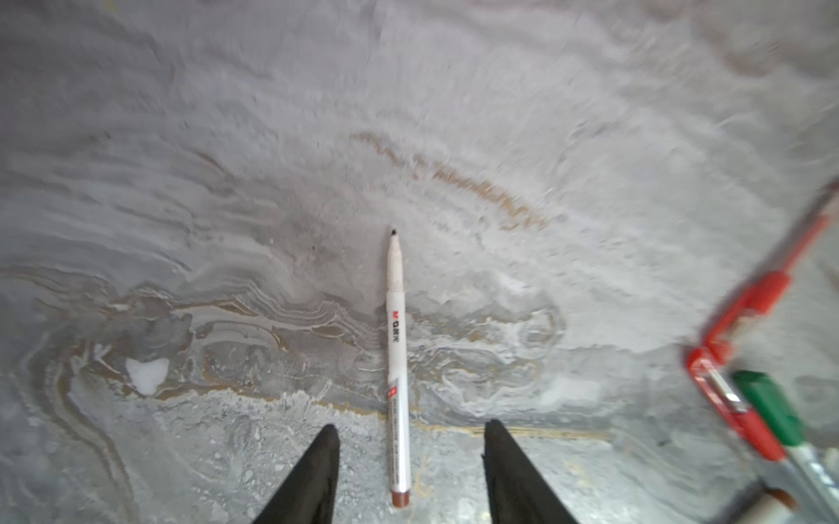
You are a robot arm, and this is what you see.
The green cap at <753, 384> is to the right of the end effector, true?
yep

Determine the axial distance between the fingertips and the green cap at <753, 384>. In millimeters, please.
about 55 mm

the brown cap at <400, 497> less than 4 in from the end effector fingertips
yep

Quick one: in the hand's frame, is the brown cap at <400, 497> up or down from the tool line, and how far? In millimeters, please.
77 mm down

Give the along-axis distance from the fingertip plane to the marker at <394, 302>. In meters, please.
about 0.074 m

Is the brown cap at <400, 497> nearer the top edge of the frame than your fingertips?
nope

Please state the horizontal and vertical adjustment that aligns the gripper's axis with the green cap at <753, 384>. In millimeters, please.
192 mm right, 38 mm down

